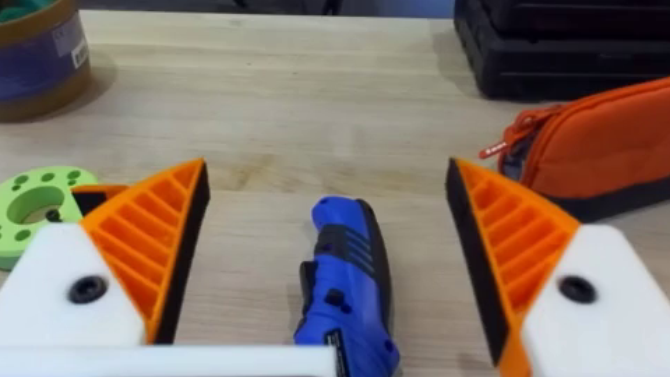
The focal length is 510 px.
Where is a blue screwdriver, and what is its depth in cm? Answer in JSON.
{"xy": [348, 278], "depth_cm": 29.5}
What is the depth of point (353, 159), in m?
0.430
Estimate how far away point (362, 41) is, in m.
0.589
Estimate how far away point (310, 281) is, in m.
0.303
